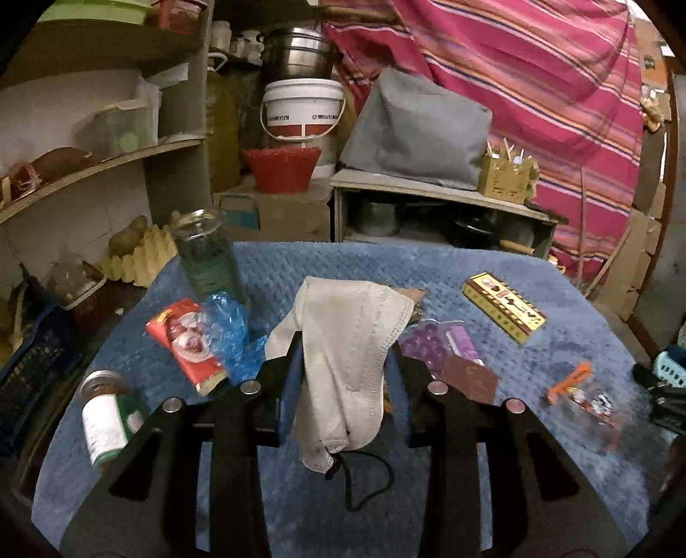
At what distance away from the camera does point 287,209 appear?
0.663 meters

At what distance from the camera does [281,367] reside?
0.285 ft

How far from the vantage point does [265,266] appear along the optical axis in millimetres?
369

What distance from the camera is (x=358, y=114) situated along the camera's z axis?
93.1 cm

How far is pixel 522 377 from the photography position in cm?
21.7

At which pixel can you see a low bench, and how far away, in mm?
[429,193], 685 mm

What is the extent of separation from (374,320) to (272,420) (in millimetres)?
65

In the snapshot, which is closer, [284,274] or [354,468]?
[354,468]

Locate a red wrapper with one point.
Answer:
(185,344)

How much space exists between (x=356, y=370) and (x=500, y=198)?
2.679 ft

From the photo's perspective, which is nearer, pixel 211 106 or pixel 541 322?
pixel 541 322

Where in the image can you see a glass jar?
(206,253)

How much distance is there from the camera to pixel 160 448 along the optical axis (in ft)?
0.145

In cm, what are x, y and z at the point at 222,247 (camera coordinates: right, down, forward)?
(-11.0, -2.3, 22.4)

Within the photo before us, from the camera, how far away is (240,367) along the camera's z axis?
0.625 feet

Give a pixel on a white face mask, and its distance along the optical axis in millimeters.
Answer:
[347, 344], 117 millimeters

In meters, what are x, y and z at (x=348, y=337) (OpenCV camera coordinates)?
(0.002, 0.029, 0.118)

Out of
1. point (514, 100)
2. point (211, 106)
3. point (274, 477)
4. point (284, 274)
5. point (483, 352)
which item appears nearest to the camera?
point (274, 477)

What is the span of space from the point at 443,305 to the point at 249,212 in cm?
56.8

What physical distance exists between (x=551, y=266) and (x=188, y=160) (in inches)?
36.30

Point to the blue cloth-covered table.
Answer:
[400,511]

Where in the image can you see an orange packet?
[583, 393]

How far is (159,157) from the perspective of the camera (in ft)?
1.966
